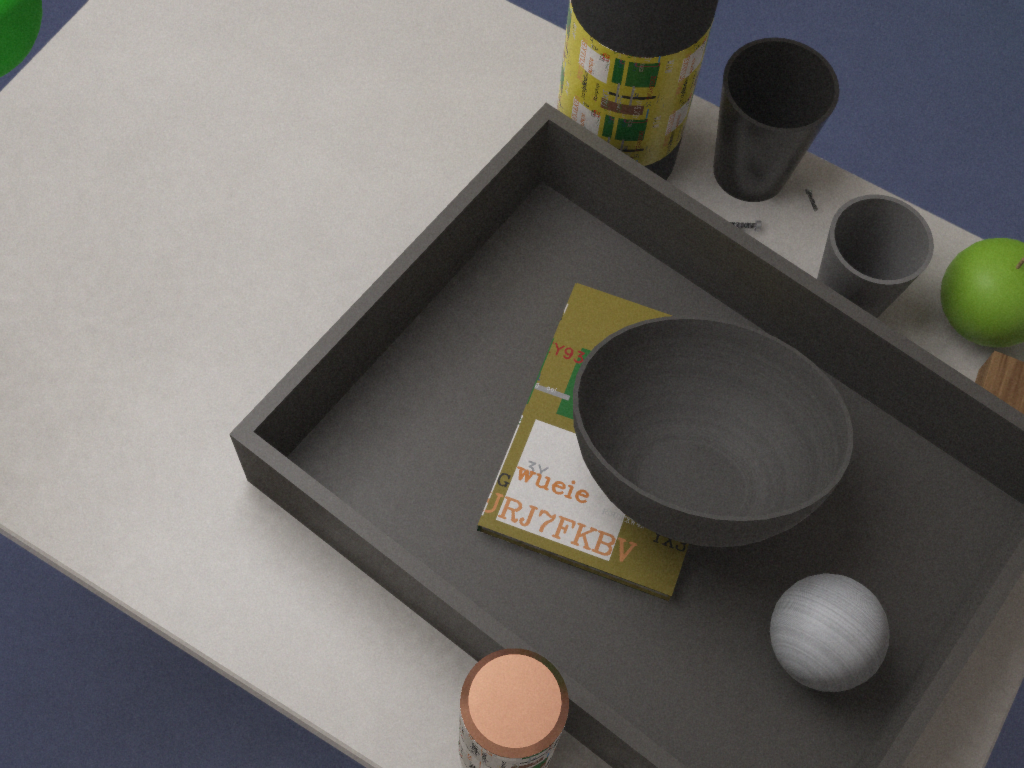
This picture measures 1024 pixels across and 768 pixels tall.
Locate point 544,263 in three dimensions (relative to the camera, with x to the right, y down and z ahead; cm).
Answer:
(2.2, -8.1, 89.6)

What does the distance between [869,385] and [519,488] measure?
235 mm

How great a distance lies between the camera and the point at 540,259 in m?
0.90

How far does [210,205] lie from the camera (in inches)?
35.73

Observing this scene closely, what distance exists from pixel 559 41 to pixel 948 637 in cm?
50.3

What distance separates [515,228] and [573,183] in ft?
0.16

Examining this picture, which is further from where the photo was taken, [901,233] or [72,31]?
[72,31]

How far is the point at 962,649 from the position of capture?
2.367 feet

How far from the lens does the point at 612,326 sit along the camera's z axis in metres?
0.86

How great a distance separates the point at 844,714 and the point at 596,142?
38.3 cm

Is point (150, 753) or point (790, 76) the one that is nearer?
point (790, 76)

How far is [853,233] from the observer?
0.86 m

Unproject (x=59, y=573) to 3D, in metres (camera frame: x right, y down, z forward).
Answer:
(-0.489, 0.205, 1.434)

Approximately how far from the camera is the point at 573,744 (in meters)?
0.77

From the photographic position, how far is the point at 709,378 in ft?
2.73

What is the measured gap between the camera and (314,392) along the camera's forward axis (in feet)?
2.63

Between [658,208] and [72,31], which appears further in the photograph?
[72,31]

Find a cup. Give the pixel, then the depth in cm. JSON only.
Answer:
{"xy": [875, 251], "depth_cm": 87.5}
